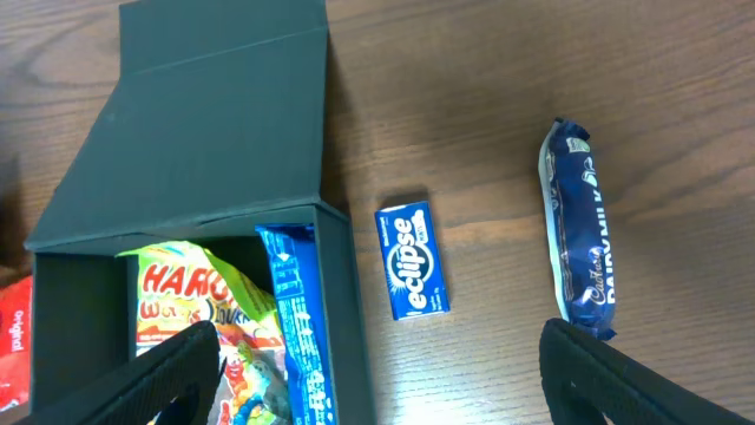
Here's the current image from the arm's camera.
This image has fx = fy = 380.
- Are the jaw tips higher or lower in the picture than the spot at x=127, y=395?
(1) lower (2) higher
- 2
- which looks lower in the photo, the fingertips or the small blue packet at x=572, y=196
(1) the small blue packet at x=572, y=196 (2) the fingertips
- 2
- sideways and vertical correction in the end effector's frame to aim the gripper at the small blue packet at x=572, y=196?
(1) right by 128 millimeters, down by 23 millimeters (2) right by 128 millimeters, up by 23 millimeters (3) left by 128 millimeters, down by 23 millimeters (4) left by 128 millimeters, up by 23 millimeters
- 1
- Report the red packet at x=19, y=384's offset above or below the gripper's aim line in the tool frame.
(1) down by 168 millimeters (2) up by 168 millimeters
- 1
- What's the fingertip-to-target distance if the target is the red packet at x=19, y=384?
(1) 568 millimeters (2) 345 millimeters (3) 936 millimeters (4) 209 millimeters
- 2
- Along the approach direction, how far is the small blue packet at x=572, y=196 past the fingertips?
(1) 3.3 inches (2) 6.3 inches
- 2
